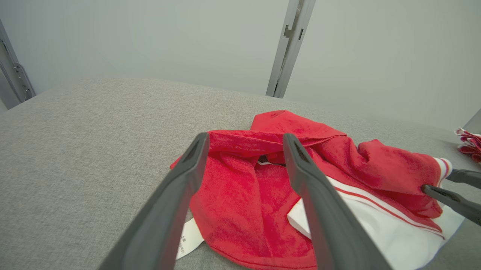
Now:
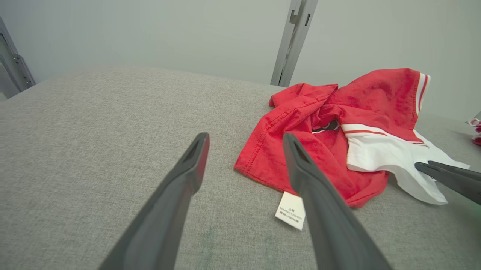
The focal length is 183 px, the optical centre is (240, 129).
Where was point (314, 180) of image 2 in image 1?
on the gripper
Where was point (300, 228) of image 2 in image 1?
hidden
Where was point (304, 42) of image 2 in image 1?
[298, 55]
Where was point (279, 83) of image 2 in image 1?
[274, 93]
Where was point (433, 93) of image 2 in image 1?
[423, 103]
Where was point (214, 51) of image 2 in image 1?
[212, 63]
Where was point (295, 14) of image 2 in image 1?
[289, 29]
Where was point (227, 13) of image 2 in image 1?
[225, 27]
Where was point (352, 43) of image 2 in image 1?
[344, 56]
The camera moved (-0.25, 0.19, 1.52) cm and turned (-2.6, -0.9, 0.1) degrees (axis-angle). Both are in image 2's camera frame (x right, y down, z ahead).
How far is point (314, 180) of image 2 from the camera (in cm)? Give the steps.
Same point in image 1: it moves with the camera, so can't triangulate
Depth by eye ≈ 7.2 cm
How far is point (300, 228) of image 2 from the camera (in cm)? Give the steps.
Same point in image 1: hidden, so can't triangulate
Depth by eye ≈ 16.2 cm
